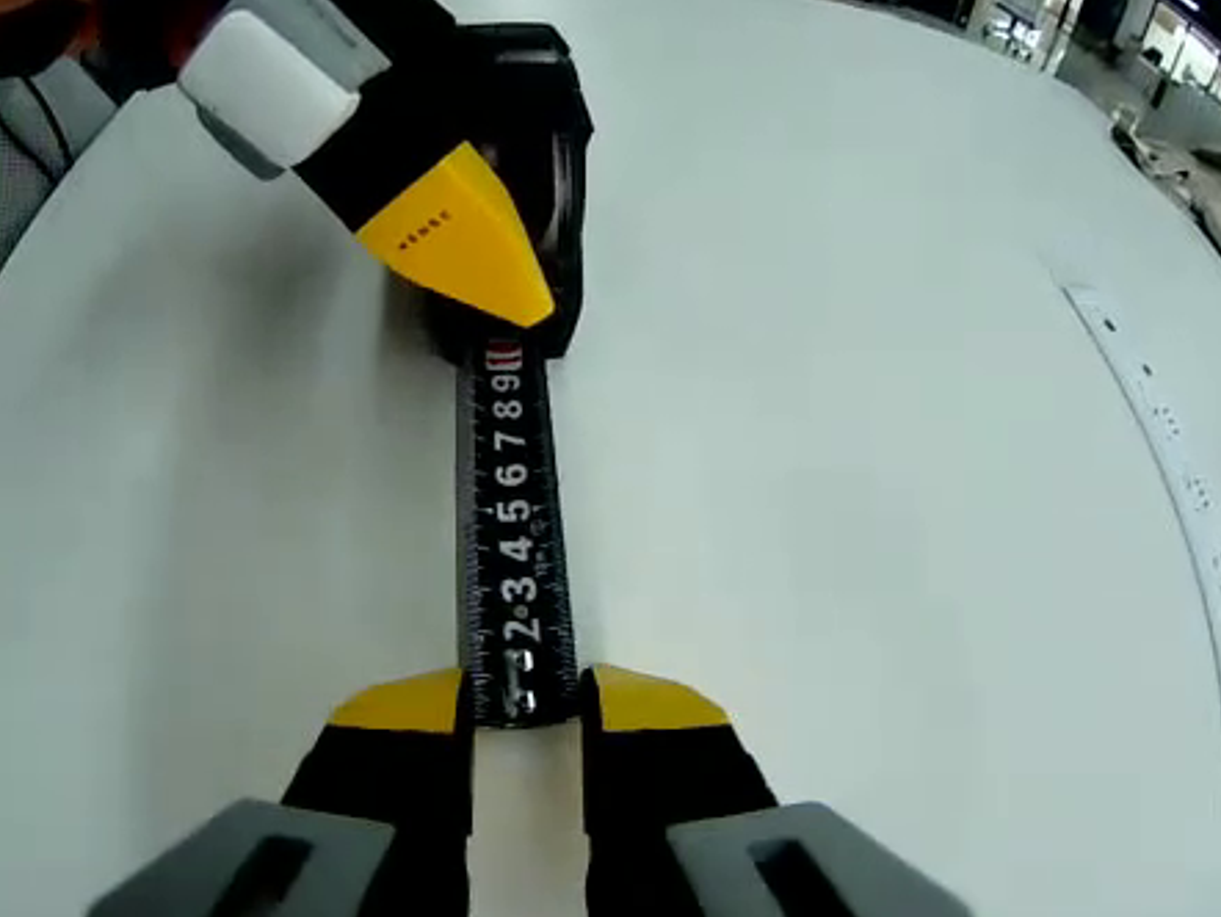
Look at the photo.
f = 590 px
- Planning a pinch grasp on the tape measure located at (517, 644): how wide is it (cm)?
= 2.3
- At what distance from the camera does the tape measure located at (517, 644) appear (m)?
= 0.113
